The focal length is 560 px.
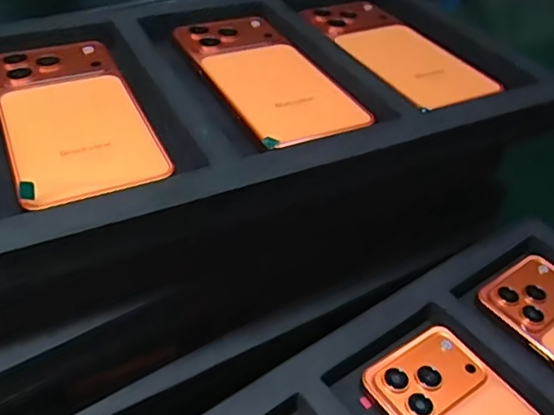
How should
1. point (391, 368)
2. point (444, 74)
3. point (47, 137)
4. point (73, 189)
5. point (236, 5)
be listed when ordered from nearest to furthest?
point (73, 189)
point (47, 137)
point (391, 368)
point (444, 74)
point (236, 5)

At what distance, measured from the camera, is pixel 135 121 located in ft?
1.05

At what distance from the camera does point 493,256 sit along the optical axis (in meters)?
0.41

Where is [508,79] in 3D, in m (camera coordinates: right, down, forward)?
(0.155, -0.086, 0.373)

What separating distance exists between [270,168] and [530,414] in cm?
22.2

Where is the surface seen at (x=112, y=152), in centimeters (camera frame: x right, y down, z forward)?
(-8.7, -2.9, 29.8)

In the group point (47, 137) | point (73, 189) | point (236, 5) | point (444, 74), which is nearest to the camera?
point (73, 189)

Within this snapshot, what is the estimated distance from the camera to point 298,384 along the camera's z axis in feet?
1.07

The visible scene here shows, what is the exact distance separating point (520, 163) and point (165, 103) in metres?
0.26

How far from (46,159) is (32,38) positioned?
0.441 feet

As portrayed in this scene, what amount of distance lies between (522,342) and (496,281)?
0.05 metres

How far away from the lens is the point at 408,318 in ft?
1.24

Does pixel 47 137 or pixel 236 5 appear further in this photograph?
pixel 236 5

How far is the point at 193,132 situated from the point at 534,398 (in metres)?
0.26

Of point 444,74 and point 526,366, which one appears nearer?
point 526,366

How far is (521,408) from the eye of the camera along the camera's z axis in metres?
0.34

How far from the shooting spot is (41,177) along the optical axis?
0.920 feet

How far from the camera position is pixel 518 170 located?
0.41 metres

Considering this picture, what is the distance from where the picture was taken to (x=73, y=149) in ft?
0.98

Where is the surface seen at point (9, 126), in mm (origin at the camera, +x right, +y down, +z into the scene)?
(-147, -45, 310)

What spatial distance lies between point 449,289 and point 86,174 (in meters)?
0.25

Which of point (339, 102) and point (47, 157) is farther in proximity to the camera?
point (339, 102)

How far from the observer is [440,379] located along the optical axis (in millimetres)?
342
